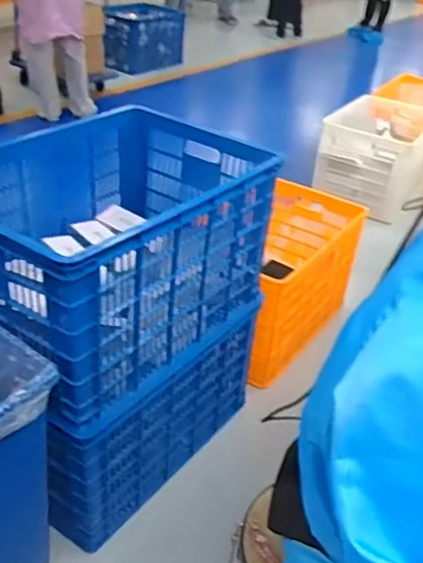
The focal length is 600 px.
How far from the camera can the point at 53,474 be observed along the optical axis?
1.170 metres

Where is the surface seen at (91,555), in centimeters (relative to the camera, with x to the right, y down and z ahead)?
(-27.1, 62.3, 135.3)

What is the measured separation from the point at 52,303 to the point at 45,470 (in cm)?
35.2

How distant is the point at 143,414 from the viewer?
1.314 m

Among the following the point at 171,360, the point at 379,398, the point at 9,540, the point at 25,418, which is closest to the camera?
the point at 379,398

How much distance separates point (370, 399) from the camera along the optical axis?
464mm

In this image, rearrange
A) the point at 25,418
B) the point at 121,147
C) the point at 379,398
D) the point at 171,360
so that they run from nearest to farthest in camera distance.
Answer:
the point at 379,398 < the point at 25,418 < the point at 171,360 < the point at 121,147

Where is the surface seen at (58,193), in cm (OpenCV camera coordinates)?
(-36.9, -21.1, 148.8)

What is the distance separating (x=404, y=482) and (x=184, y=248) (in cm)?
81.8

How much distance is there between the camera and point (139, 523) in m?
1.440

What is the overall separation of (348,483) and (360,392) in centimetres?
7.3

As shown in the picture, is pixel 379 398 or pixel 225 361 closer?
pixel 379 398

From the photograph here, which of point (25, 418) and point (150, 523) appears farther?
point (150, 523)

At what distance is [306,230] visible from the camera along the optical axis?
2252 mm

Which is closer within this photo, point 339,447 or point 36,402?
point 339,447

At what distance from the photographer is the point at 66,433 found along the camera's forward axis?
112.1 centimetres

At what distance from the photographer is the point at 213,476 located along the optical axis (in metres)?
1.538

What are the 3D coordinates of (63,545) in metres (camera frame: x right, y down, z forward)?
(-0.328, 0.586, 1.325)

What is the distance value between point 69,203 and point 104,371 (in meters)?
0.551

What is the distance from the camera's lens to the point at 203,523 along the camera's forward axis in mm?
1483

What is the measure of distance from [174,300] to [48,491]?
45.4cm

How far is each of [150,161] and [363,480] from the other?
1.273m

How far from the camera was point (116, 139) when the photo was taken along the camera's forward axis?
152.7 cm
